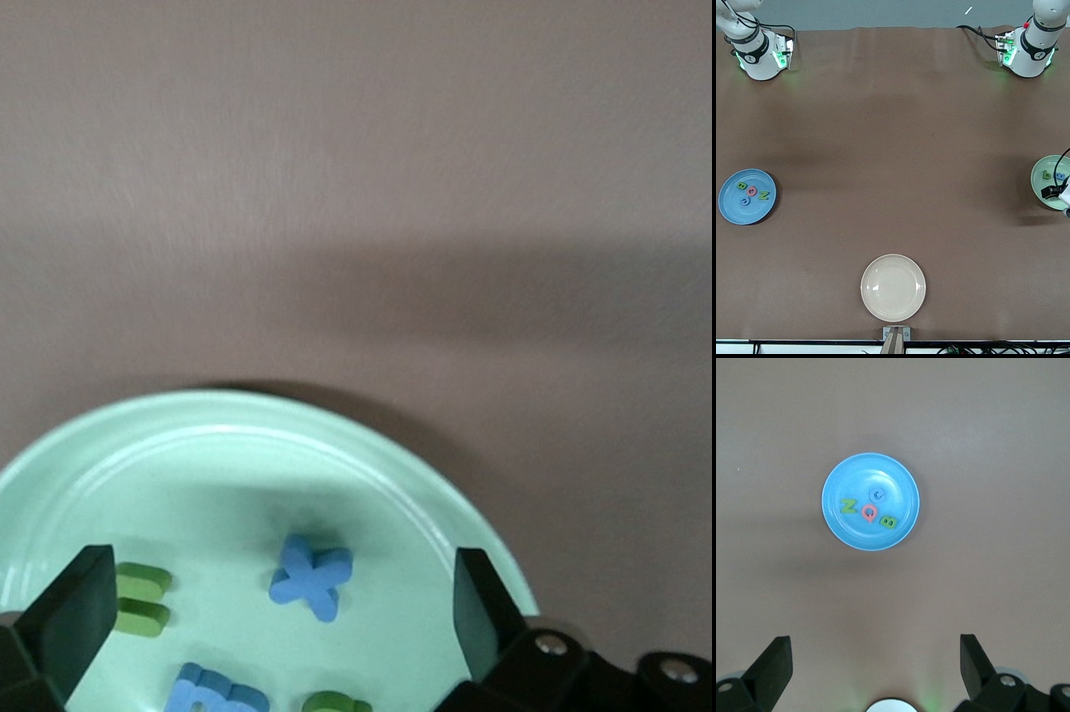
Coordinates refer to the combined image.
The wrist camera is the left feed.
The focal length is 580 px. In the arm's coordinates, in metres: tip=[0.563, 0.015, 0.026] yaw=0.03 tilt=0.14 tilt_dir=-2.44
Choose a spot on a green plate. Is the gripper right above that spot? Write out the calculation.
Green plate: at (211, 462)
Where the gripper would land: (299, 533)
Error right in the image ≈ -0.029 m
Error up in the image ≈ 0.024 m
Image right, in the arm's axes = (cos(yaw), sin(yaw)) = (cos(0.03), sin(0.03)) = (1.000, 0.030)
Image up, in the arm's axes = (-sin(yaw), cos(yaw)) = (-0.030, 1.000)
Move = error right × image right + error up × image up = -0.029 × (1.000, 0.030) + 0.024 × (-0.030, 1.000) = (-0.030, 0.023) m
Goal = tip + move = (0.563, 0.015) + (-0.030, 0.023) = (0.533, 0.038) m
Length of the move = √((-0.030)² + 0.023²) = 0.038 m
Lined up (within 0.02 m)? 0.038 ≥ 0.02, so no
